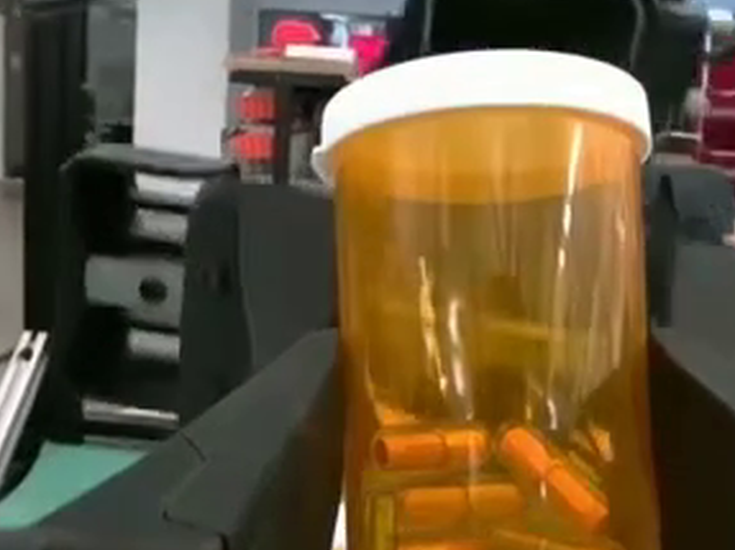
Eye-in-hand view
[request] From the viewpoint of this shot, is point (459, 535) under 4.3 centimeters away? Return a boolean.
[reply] False
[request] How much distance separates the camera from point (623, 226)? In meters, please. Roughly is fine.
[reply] It's roughly 0.09 meters from the lens.
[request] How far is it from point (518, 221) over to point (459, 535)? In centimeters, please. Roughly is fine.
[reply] Just about 3 centimeters.
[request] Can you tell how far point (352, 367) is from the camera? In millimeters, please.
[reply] I'd say 97 millimeters.
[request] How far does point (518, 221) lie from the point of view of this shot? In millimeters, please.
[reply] Somewhere near 88 millimeters.
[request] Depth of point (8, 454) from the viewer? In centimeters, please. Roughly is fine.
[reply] Point (8, 454) sits about 61 centimeters away.
